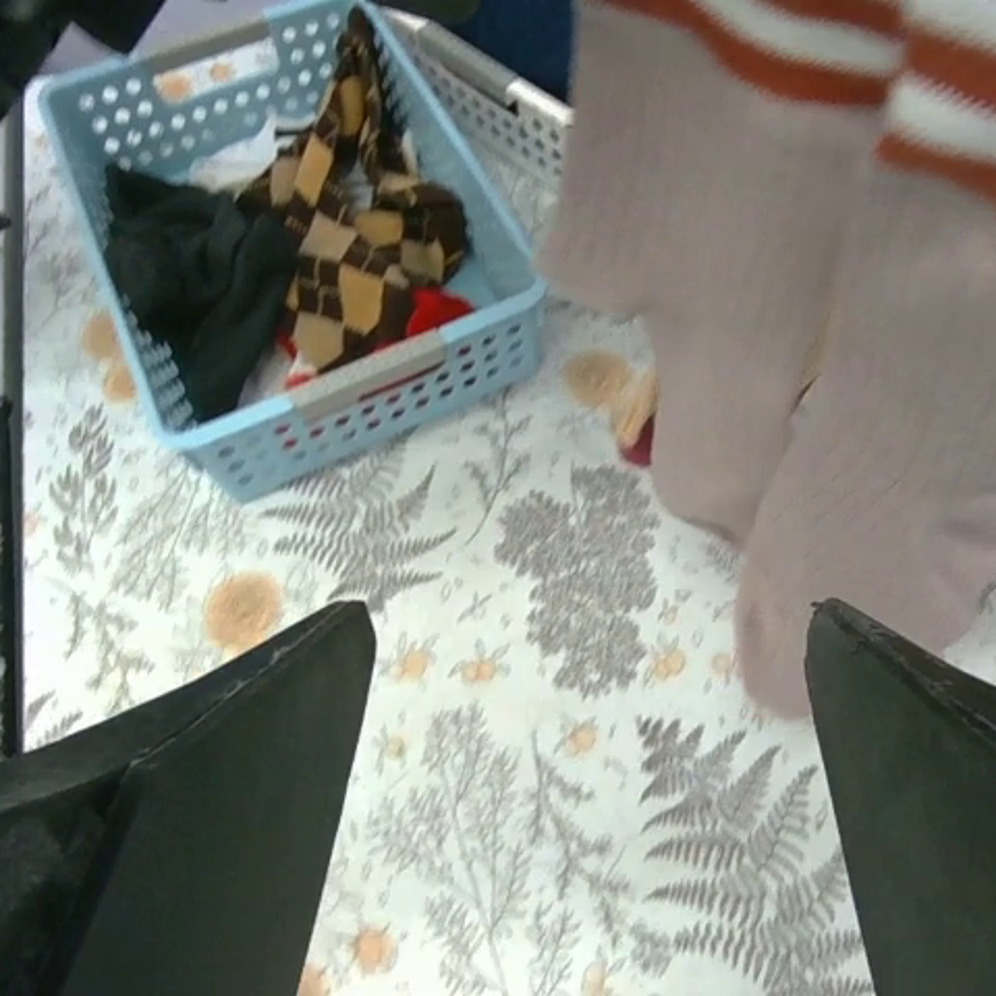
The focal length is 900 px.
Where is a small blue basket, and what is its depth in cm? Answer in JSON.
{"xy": [113, 123], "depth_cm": 56.7}
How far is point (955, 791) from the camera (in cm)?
8.9
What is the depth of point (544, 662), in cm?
46.1
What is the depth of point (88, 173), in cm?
53.6
